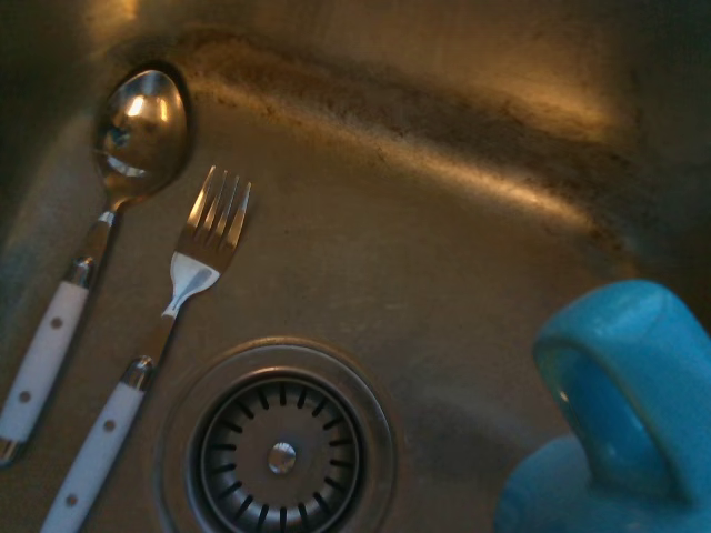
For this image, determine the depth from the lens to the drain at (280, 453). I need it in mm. ~340 millimeters
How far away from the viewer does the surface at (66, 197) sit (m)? ~0.355 meters
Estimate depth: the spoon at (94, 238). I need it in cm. ~35.1 centimeters
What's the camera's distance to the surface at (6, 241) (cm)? ~35.0 centimeters
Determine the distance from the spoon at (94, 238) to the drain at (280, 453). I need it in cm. ~14.8 centimeters
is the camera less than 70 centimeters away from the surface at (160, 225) yes
